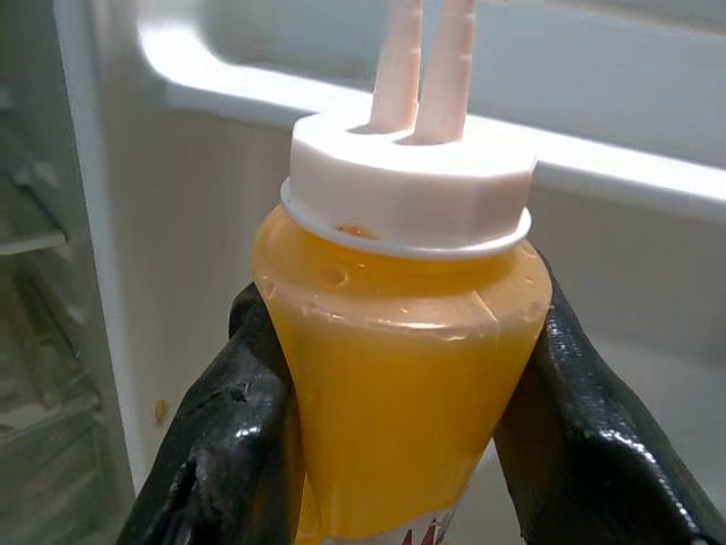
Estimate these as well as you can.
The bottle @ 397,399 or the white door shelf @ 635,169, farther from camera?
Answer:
the white door shelf
